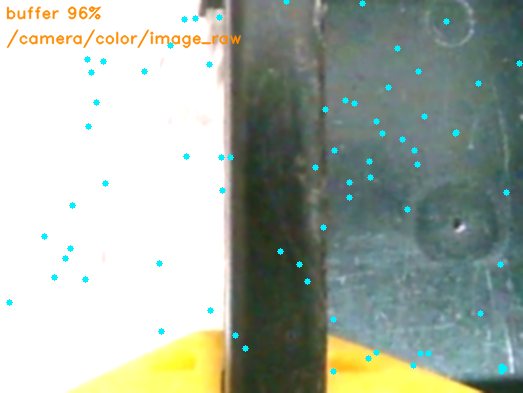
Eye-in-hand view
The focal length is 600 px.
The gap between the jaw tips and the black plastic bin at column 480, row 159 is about 7.1 centimetres.
